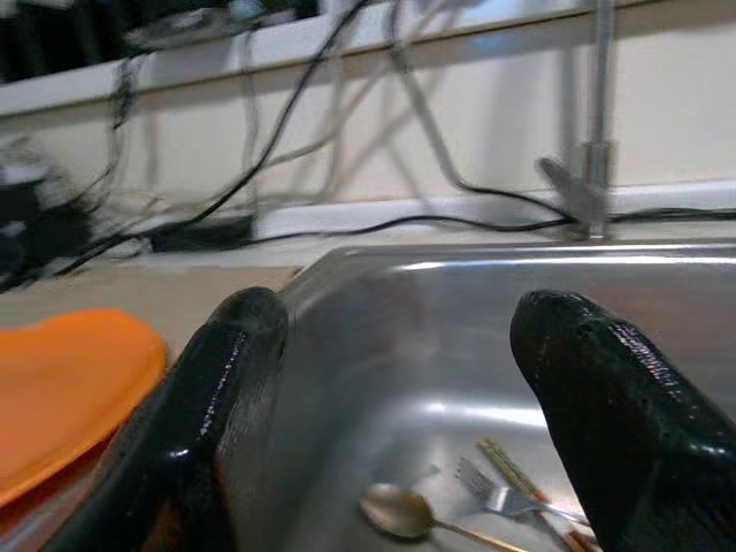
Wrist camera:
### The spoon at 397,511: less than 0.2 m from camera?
no

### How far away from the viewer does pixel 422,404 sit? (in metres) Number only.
0.454

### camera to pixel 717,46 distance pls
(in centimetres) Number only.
40.3

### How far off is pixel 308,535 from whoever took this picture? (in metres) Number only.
0.339

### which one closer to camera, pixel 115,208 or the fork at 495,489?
fork at 495,489

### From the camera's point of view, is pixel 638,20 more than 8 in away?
yes

